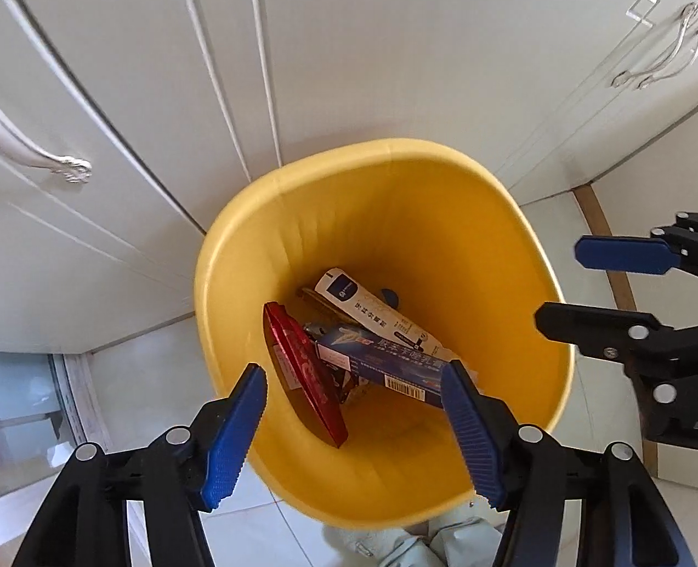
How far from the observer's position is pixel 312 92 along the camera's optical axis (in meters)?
0.161

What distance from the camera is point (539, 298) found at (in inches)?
7.84

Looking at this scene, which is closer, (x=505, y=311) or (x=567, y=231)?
(x=505, y=311)

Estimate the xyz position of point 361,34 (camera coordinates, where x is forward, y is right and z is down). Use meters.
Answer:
(0.127, 0.006, -0.117)

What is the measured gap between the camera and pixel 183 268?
34.4 cm

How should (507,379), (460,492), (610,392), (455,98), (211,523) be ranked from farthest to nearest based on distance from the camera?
1. (610,392)
2. (211,523)
3. (507,379)
4. (455,98)
5. (460,492)

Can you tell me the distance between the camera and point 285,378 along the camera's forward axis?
29.0cm

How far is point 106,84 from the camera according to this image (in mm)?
96

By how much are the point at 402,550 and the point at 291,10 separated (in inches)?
29.49

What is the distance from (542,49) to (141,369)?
0.779m

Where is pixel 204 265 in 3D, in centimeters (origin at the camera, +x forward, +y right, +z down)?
(17.1, -7.8, -1.0)

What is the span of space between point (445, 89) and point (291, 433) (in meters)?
0.274

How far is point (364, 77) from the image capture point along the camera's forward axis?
161 mm

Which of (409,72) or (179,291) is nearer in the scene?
(409,72)

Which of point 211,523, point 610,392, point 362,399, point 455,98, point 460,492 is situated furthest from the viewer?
point 610,392

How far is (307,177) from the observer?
192 mm

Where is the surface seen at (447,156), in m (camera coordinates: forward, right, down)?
(0.199, 0.063, -0.082)

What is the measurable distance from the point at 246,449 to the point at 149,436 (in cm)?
66.7

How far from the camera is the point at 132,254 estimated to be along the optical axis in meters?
0.258

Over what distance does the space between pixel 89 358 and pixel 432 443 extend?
0.725m

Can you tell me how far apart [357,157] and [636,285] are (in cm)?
89.4

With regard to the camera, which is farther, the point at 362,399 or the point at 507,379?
the point at 362,399

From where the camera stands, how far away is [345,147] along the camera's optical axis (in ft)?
0.642
